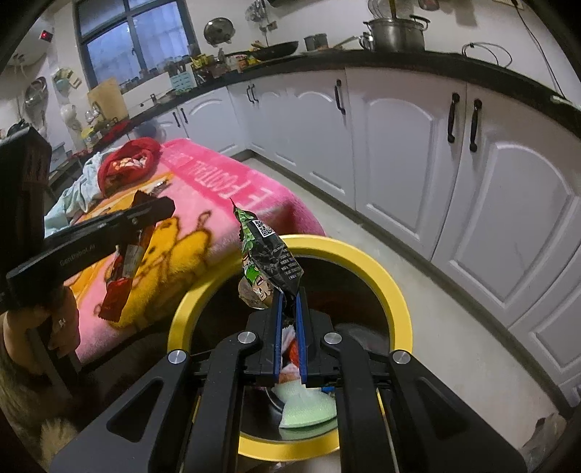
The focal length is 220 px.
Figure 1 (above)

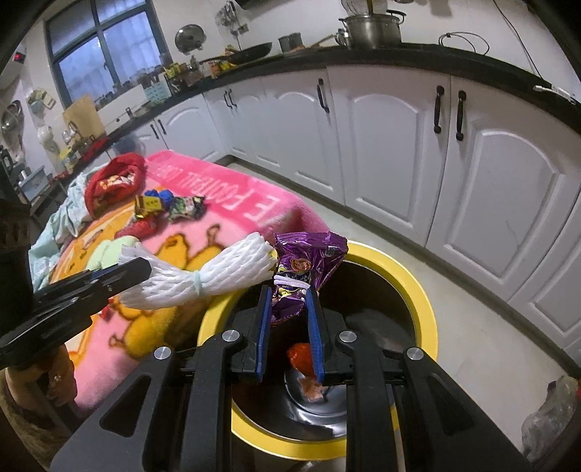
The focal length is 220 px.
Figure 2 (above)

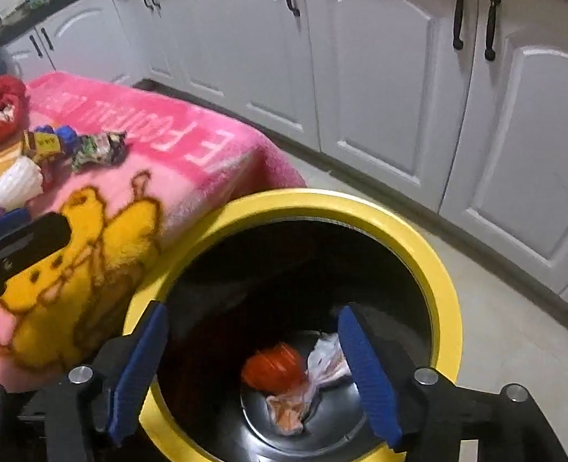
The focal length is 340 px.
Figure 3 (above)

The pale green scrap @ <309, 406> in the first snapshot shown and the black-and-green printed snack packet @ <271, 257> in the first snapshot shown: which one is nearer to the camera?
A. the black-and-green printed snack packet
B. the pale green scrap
A. the black-and-green printed snack packet
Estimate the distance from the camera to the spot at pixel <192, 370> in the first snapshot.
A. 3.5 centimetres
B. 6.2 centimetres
B. 6.2 centimetres
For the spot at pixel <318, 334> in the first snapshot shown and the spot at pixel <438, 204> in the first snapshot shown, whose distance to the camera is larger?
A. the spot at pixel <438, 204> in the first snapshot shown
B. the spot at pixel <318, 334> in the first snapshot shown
A. the spot at pixel <438, 204> in the first snapshot shown
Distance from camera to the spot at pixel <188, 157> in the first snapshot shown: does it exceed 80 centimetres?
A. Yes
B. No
B. No
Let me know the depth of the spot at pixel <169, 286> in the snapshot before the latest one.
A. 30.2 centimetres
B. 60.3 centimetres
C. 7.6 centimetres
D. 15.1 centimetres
D. 15.1 centimetres
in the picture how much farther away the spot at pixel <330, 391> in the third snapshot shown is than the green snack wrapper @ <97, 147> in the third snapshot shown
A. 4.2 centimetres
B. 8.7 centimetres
B. 8.7 centimetres
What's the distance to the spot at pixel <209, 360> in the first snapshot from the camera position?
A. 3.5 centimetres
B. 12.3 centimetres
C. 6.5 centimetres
C. 6.5 centimetres
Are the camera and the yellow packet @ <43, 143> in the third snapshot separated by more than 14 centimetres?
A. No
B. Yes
B. Yes
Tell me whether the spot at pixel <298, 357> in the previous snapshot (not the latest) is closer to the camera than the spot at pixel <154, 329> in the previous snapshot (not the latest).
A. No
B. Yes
A. No
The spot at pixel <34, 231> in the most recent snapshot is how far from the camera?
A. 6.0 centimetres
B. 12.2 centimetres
B. 12.2 centimetres
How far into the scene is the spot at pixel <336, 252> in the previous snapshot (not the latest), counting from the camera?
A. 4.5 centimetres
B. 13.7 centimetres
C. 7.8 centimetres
B. 13.7 centimetres
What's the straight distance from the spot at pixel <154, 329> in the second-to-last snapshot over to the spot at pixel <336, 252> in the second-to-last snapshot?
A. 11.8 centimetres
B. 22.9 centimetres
B. 22.9 centimetres
